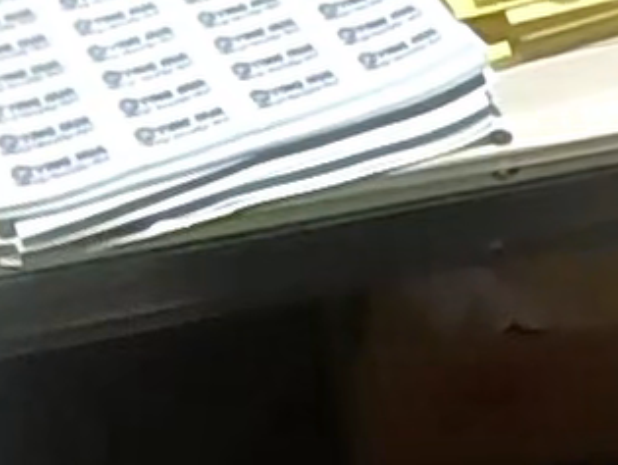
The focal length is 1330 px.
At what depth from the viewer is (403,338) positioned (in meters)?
0.823

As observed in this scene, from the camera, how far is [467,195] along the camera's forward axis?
54.5 centimetres

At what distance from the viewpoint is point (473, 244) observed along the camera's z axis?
1.864ft

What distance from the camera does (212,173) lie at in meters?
0.517

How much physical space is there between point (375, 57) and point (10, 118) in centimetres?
14.7

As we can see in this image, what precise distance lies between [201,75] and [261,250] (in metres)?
0.075

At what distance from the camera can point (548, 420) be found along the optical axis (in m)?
0.892

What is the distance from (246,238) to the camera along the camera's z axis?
1.758 ft

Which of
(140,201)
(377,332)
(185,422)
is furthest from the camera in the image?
(185,422)

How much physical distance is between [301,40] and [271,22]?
17mm

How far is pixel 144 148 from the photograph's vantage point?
20.51 inches

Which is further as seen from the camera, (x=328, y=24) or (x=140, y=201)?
(x=328, y=24)

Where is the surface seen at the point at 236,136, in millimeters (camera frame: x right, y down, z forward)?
(-28, -38, 524)

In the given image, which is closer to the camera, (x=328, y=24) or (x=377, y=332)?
(x=328, y=24)

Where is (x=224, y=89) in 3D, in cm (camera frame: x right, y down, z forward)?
(-3.4, -5.8, 54.1)

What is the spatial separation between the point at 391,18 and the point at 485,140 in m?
0.072

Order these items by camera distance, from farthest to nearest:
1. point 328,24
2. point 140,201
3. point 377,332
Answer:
1. point 377,332
2. point 328,24
3. point 140,201

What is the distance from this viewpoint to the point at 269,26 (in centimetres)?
56.9

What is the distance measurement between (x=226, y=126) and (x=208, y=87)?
0.025 metres

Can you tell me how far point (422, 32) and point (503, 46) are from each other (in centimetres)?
3.7

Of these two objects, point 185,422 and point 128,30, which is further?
point 185,422

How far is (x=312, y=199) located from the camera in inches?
20.77

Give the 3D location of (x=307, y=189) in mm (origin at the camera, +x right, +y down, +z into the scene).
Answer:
(-1, -17, 525)
